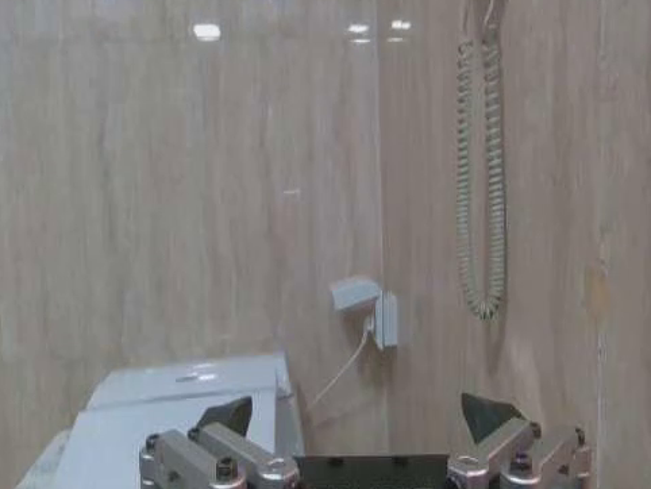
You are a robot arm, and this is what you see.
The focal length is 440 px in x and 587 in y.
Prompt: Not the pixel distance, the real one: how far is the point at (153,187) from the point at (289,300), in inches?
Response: Best guess: 14.3 inches.

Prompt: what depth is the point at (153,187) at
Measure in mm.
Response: Roughly 1008 millimeters.

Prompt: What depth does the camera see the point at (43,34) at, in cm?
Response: 98.4 centimeters.

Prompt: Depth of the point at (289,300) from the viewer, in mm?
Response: That's 1048 millimeters.

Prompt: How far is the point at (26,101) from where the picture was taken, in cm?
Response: Roughly 98.0 centimeters from the viewpoint.

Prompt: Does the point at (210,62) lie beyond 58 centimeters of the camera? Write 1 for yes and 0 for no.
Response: 1

